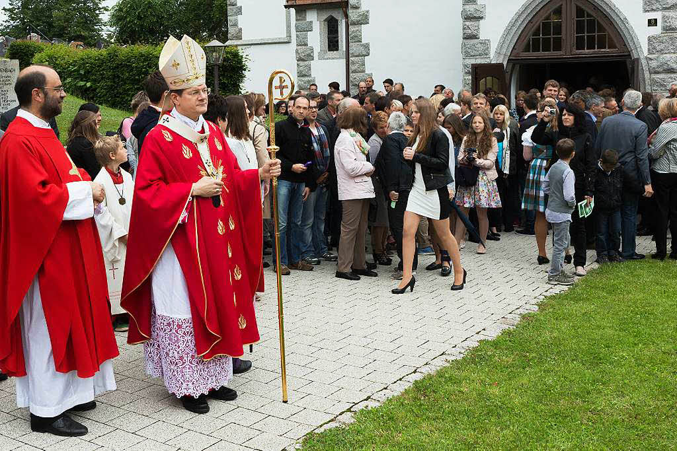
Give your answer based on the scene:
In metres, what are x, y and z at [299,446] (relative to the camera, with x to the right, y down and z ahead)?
(-0.23, 1.30, 4.85)

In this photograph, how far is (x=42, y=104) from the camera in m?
5.18

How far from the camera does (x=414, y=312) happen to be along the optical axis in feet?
25.9

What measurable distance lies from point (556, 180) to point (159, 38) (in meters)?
42.2

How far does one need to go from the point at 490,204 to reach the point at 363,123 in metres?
2.32

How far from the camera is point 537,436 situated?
496cm

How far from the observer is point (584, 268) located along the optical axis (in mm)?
9648

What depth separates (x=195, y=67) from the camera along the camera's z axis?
541 centimetres

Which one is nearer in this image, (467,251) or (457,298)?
(457,298)

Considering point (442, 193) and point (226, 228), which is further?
point (442, 193)

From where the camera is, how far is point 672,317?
741 cm

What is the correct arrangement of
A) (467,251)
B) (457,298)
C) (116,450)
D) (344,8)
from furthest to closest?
(344,8) → (467,251) → (457,298) → (116,450)

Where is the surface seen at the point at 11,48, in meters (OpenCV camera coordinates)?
(-11.13, -6.03, 28.14)

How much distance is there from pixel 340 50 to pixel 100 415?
1812cm

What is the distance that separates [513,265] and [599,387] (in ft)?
14.0

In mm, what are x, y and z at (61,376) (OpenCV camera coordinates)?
(-1719, 941, 5133)

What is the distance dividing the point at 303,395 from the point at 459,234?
199 inches

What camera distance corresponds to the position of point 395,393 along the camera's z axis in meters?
5.78

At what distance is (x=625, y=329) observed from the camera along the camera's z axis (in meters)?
7.08

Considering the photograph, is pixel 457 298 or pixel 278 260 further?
pixel 457 298

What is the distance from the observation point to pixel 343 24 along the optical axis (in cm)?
2255

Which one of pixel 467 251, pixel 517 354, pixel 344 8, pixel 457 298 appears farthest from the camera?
pixel 344 8

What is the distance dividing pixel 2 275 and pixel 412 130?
5002 mm
